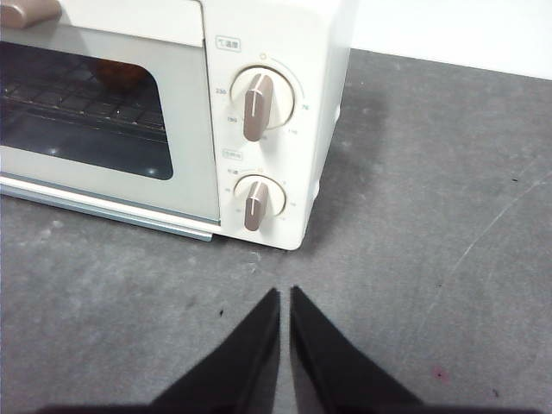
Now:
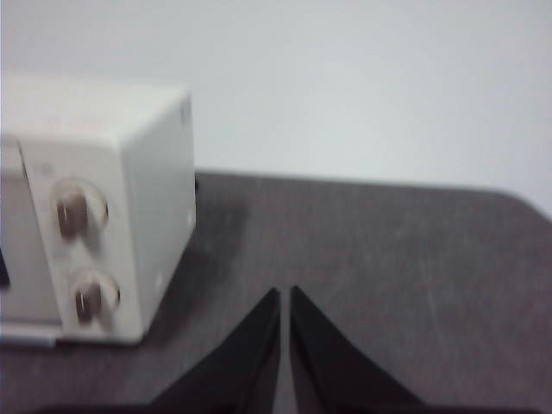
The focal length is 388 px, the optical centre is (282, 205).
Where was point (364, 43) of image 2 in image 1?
out of view
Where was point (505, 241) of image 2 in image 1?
out of view
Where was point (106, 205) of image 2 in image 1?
[295, 98]
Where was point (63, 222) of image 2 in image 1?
[249, 116]
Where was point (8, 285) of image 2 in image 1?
[171, 173]
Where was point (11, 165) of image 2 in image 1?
[189, 35]
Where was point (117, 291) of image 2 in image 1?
[285, 197]
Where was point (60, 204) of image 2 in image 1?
[250, 94]
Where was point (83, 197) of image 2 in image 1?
[271, 86]
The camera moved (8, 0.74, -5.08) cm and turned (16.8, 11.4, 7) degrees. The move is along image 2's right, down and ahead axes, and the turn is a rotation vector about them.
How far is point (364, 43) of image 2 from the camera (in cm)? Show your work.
Match in image 1: out of view, so can't triangulate
Depth by eye ≈ 65.3 cm
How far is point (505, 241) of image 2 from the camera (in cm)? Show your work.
Match in image 1: out of view, so can't triangulate
Depth by eye ≈ 59.4 cm
